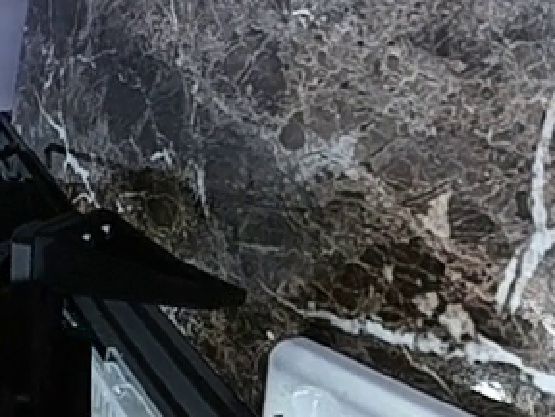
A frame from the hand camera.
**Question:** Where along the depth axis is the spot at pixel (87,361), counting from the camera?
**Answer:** approx. 28.8 centimeters

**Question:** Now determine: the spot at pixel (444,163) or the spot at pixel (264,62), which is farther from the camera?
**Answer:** the spot at pixel (264,62)

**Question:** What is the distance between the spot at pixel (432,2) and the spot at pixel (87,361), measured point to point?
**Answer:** approx. 21.1 centimeters

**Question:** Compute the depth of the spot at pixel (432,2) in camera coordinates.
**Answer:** approx. 21.3 centimeters

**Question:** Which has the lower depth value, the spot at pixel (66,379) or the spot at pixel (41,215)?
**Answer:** the spot at pixel (66,379)

